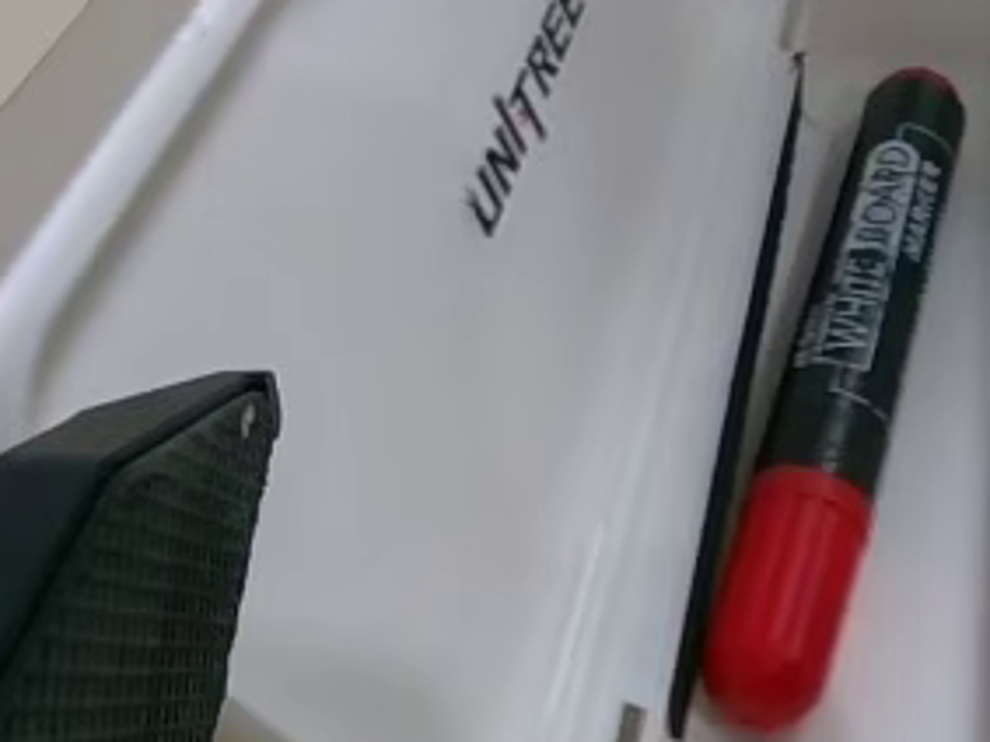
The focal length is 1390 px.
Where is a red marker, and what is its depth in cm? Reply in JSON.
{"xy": [774, 631], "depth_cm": 17.5}
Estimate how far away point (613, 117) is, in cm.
21.3
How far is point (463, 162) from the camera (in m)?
0.176
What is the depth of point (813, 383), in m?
0.198
